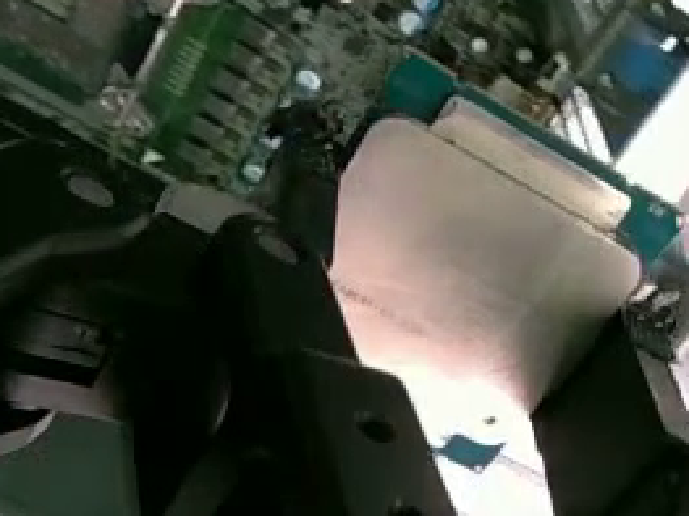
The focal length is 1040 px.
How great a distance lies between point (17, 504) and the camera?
50.2 cm

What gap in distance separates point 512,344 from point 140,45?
0.853ft

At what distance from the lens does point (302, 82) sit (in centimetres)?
36.6

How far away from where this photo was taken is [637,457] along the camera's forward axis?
0.413ft

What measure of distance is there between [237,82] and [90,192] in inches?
10.58

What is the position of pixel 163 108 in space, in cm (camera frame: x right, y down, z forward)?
(-6.5, -5.3, 38.2)

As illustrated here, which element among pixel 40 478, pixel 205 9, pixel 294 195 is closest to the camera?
pixel 294 195

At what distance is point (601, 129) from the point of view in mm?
265

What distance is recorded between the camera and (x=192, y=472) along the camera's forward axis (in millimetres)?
96

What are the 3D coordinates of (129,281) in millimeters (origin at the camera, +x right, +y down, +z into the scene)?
(-21, 2, 104)

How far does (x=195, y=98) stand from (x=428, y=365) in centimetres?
25.2

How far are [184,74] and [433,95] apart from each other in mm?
254

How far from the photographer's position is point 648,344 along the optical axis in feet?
0.456

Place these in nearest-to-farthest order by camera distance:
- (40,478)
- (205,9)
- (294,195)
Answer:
(294,195) → (205,9) → (40,478)

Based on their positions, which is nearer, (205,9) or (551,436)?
(551,436)

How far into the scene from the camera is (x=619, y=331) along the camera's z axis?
141mm

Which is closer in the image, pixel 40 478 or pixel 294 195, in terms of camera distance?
pixel 294 195

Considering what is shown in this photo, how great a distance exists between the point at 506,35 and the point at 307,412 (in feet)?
0.966

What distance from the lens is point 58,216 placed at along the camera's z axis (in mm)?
101

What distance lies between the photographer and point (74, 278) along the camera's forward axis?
101 millimetres

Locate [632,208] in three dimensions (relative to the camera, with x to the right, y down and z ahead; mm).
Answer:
(39, -7, 140)
